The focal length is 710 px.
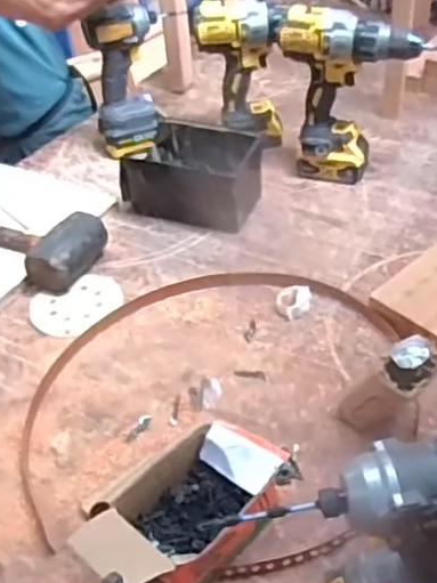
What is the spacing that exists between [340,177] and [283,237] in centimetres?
17.9

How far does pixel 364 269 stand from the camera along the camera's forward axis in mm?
998

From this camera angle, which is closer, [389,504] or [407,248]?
[389,504]

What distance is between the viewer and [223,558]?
64.9 cm

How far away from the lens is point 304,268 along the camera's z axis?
1000 mm

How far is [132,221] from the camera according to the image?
111.6 cm

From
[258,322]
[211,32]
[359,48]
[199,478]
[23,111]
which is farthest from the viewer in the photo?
[23,111]

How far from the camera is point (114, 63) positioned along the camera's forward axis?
1.187m

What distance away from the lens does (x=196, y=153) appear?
45.38 inches

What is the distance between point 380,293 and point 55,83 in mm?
763

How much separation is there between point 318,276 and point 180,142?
1.124 feet

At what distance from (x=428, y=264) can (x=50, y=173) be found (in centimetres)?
66.3

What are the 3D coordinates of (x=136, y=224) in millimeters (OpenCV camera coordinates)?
(-125, -103, 1112)

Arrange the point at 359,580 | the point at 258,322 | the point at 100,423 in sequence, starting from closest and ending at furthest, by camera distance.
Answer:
the point at 359,580
the point at 100,423
the point at 258,322

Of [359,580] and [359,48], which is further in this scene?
[359,48]

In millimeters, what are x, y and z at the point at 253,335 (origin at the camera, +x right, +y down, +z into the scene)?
(46, 57, 904)

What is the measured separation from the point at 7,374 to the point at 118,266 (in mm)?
235

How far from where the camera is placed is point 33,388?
2.850 feet

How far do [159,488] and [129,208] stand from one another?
21.96 inches

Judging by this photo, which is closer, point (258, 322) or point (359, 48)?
point (258, 322)

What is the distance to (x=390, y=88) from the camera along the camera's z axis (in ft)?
4.238

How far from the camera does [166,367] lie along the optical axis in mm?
873

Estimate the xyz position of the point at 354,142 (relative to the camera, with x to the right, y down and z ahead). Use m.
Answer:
(0.218, -0.239, 1.133)
